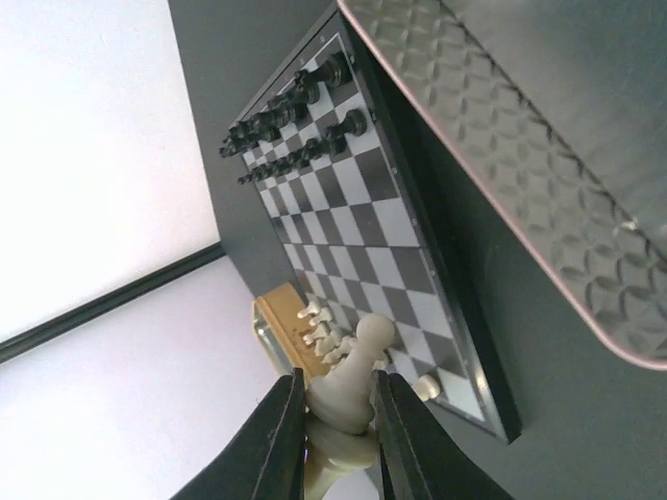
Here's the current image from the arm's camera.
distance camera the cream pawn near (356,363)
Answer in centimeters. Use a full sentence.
The camera sees the cream pawn near (356,363) at a depth of 9.8 cm.
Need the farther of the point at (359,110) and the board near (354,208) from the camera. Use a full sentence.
Between the point at (359,110) and the board near (354,208), the greater distance from the camera belongs to the board near (354,208).
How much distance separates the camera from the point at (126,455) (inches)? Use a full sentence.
The z-distance from the camera to the point at (126,455) is 30.7 in.
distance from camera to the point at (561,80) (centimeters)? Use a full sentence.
The distance between the lens and the point at (561,80) is 14.3 cm.
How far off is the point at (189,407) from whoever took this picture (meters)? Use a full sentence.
The point at (189,407) lies at roughly 0.836 m from the camera.
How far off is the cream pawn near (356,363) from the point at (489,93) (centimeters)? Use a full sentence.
The vector from the point at (489,93) to the cream pawn near (356,363) has a length of 11.6 cm.
